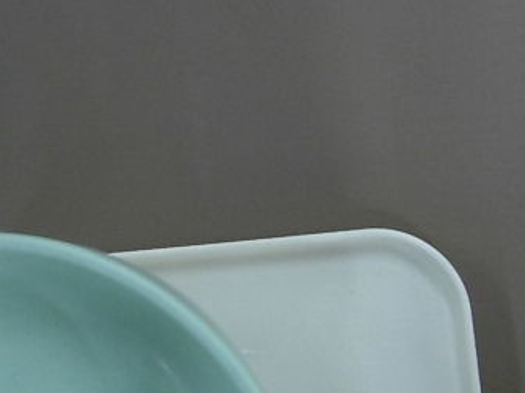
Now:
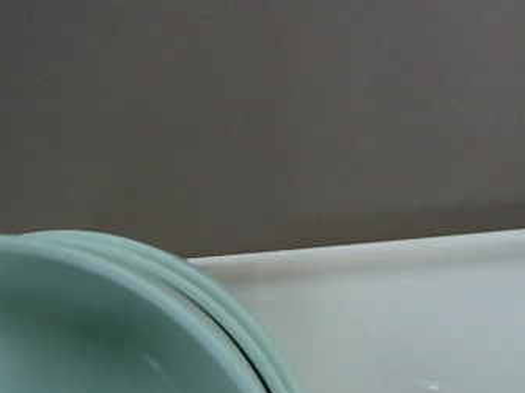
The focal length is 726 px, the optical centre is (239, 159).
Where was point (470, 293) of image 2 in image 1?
[277, 283]
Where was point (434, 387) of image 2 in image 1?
[251, 355]
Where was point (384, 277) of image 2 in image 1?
[214, 271]
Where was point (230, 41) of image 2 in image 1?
[103, 91]
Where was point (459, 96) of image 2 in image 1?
[270, 133]
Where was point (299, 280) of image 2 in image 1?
[153, 273]
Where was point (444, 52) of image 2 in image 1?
[258, 100]
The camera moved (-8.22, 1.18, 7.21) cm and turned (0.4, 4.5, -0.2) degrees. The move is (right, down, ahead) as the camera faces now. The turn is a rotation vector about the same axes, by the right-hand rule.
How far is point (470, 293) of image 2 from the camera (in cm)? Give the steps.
Match in image 1: (277, 283)
Lens distortion: small
Corrected for the turn = (277, 283) rotated by (-0.4, -4.5, 0.2) degrees = (220, 288)
Parallax in x = 220 - 470 = -250 px
Pixels from centre = 220 - 239 = -19 px
Depth = (focal length * move right - pixels from centre * move ahead) / parallax = (726 * (-8.22) - (-19) * 7.21) / (-250) = (-5967.72 - (-136.99)) / (-250) = -5830.73 / (-250) = 23.3 cm
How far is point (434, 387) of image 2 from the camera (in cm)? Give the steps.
Match in image 1: (251, 355)
Lens distortion: small
Corrected for the turn = (251, 355) rotated by (-0.4, -4.5, 0.2) degrees = (193, 361)
Parallax in x = 193 - 434 = -241 px
Pixels from centre = 193 - 239 = -46 px
Depth = (focal length * move right - pixels from centre * move ahead) / parallax = (726 * (-8.22) - (-46) * 7.21) / (-241) = (-5967.72 - (-331.66)) / (-241) = -5636.06 / (-241) = 23.4 cm
